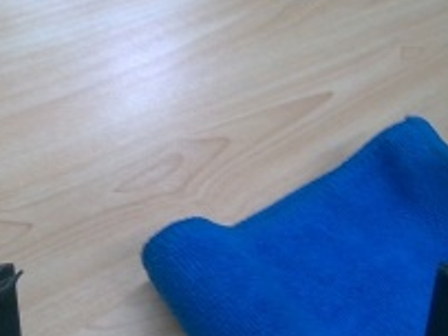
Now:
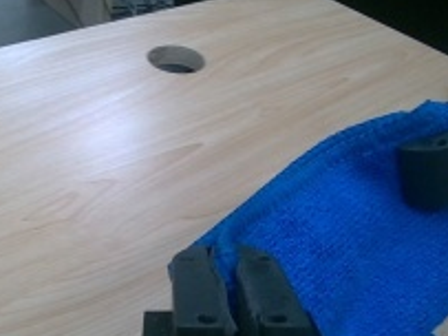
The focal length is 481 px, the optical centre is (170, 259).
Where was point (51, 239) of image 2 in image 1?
[156, 220]
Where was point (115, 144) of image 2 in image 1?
[224, 90]
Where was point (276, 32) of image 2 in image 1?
out of view
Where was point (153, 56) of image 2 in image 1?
out of view
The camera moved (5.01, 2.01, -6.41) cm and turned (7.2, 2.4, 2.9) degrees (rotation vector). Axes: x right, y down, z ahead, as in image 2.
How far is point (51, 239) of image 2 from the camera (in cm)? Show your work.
Match in image 1: (156, 220)
Lens distortion: small
With the camera's turn undone = (156, 220) rotated by (-7.2, -2.4, -2.9) degrees = (135, 282)
Parallax in x = 135 - 51 = 84 px
Pixels from centre = 135 - 170 = -35 px
Depth = (focal length * move right - pixels from centre * move ahead) / parallax = (481 * 5.01 - (-35) * (-6.41)) / 84 = (2409.81 - 224.35) / 84 = 2185.46 / 84 = 26.0 cm
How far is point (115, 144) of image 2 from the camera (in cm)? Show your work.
Match in image 1: (224, 90)
Lens distortion: small
With the camera's turn undone = (224, 90) rotated by (-7.2, -2.4, -2.9) degrees = (195, 154)
Parallax in x = 195 - 115 = 80 px
Pixels from centre = 195 - 170 = 25 px
Depth = (focal length * move right - pixels from centre * move ahead) / parallax = (481 * 5.01 - 25 * (-6.41)) / 80 = (2409.81 - (-160.25)) / 80 = 2570.06 / 80 = 32.1 cm
